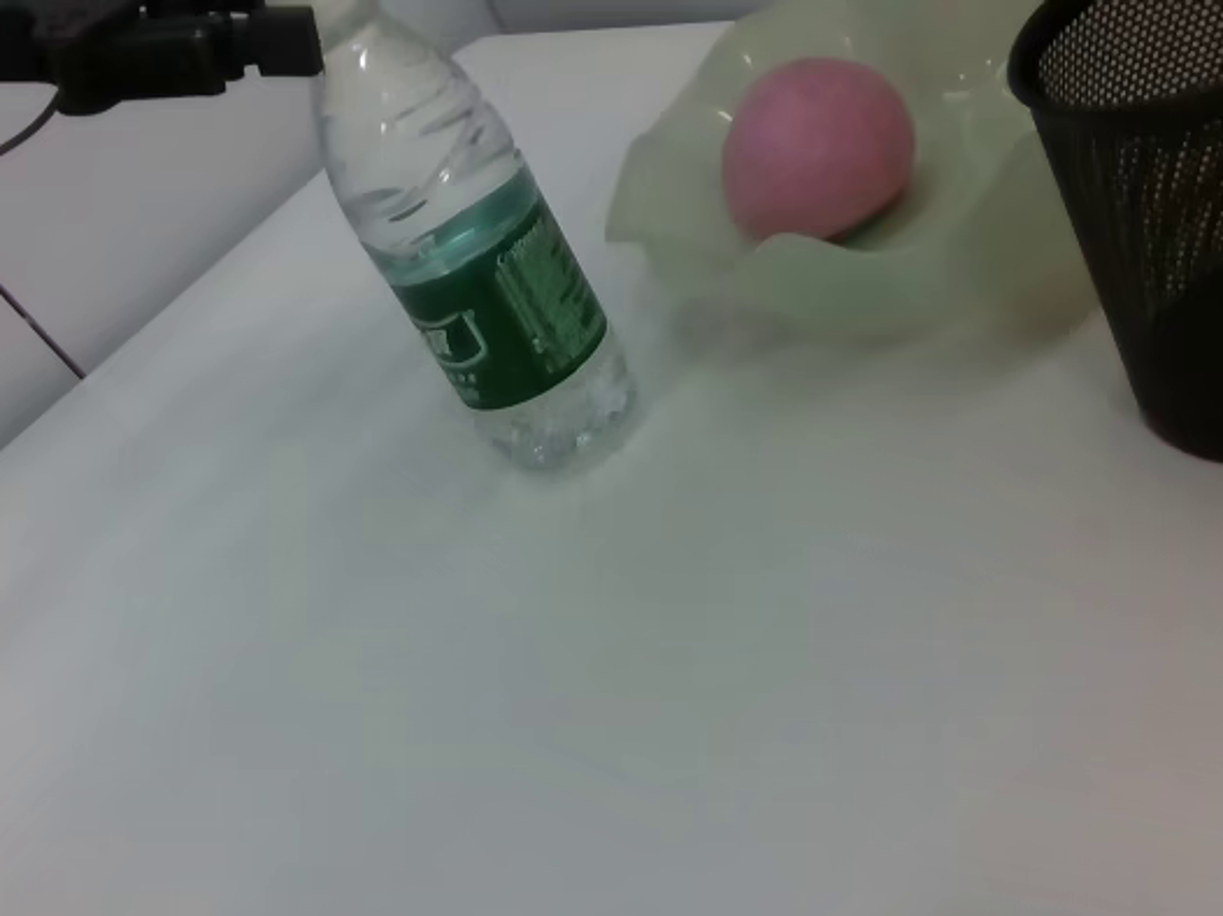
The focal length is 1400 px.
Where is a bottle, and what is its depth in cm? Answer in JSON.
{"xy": [431, 180], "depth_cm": 42.4}
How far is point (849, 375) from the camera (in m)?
0.454
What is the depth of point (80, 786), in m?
0.524
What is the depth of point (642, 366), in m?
0.526
